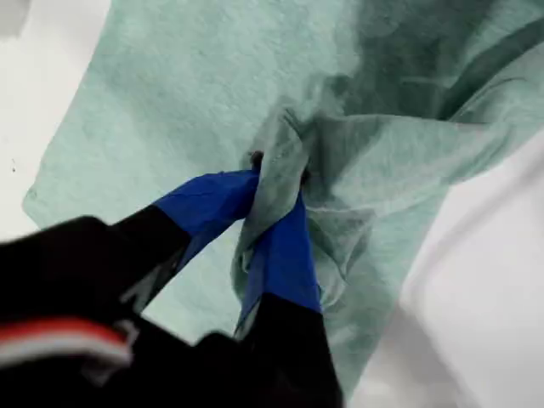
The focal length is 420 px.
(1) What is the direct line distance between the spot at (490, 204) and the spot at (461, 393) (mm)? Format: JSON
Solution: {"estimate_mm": 90}
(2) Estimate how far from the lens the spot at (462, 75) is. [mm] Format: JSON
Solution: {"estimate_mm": 152}
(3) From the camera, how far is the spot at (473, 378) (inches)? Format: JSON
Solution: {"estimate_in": 7.4}
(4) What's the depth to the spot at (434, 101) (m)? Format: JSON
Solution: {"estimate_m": 0.158}
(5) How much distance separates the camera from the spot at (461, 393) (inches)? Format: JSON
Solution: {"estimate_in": 7.6}
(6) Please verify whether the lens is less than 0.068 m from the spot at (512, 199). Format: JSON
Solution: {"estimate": false}
